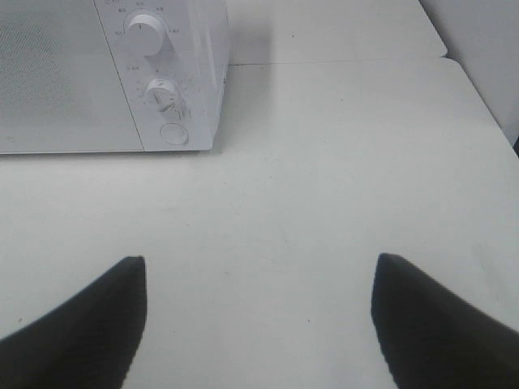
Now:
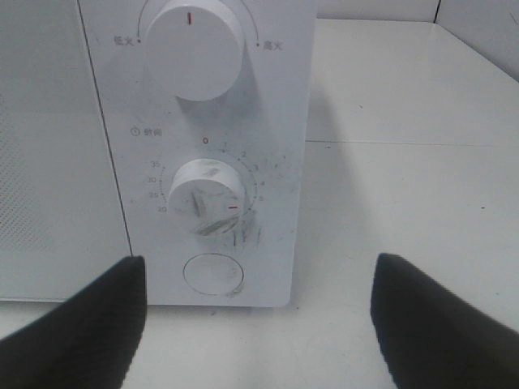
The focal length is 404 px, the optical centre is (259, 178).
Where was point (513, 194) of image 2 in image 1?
[367, 91]
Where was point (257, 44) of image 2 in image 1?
[170, 31]
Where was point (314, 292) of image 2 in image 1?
[231, 146]
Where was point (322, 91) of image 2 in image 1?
[269, 24]
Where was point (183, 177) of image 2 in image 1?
[150, 87]
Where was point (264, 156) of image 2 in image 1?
[183, 76]
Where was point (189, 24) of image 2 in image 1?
[140, 29]
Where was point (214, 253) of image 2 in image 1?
[172, 123]
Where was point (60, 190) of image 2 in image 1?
[100, 95]
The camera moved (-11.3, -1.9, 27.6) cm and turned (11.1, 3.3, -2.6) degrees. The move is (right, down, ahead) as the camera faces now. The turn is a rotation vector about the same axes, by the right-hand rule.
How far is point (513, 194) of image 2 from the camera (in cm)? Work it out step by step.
Same point in image 1: (367, 91)
Lens distortion: small
Without the rotation = (367, 91) rotated by (-11.1, -3.3, 2.6) degrees = (342, 175)
Disparity in x = 342 − 513 = -171 px
Pixels from centre = 342 − 259 = 83 px
Depth = (focal length × move right − pixels from centre × move ahead) / disparity = (404 × (-11.3) − 83 × 27.6) / (-171) = (-4565.2 − 2290.8) / (-171) = -6856 / (-171) = 40.1 cm
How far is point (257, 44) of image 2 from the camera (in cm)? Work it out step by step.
Same point in image 1: (170, 31)
Lens distortion: small
Without the rotation = (170, 31) rotated by (-11.1, -3.3, 2.6) degrees = (155, 109)
Disparity in x = 155 − 257 = -102 px
Pixels from centre = 155 − 259 = -104 px
Depth = (focal length × move right − pixels from centre × move ahead) / disparity = (404 × (-11.3) − (-104) × 27.6) / (-102) = (-4565.2 − (-2870.4)) / (-102) = -1694.8 / (-102) = 16.6 cm
